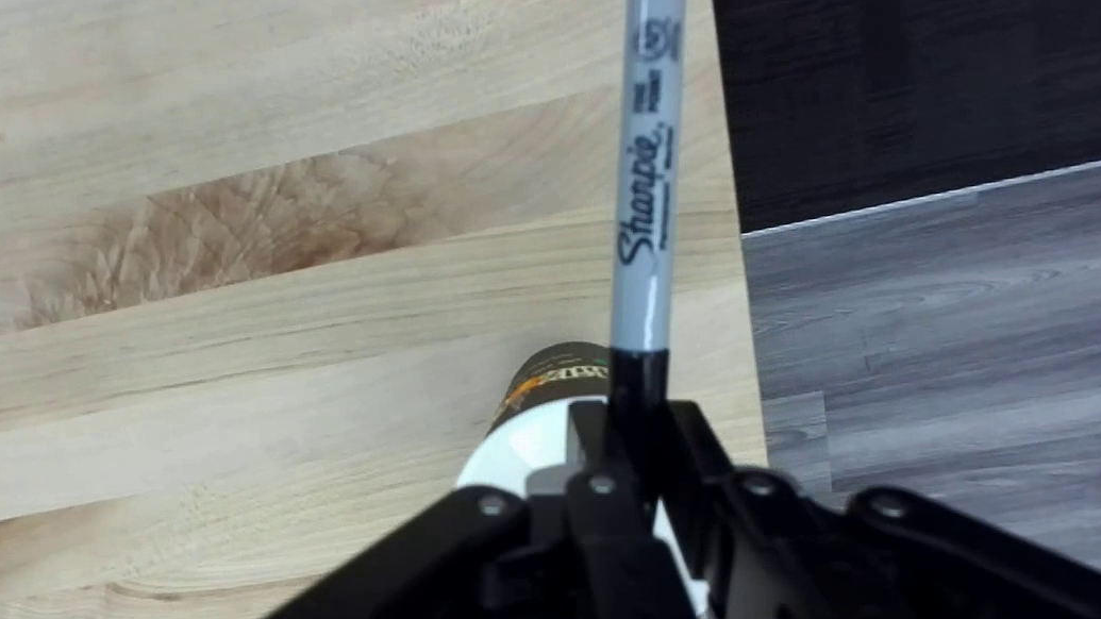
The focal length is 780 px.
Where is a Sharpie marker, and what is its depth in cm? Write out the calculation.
Position in the image: (648, 204)
Edges: (618, 196), (674, 198)
Size in pixels = √((674 - 618)² + (198 - 196)²) = 56 px
Physical size ≈ 1.1 cm
Depth = focal length × physical size / size in pixels = 780 × 1.1 / 56 = 15.3 cm
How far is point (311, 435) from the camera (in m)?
0.347
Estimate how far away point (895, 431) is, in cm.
124.1
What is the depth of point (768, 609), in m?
0.107
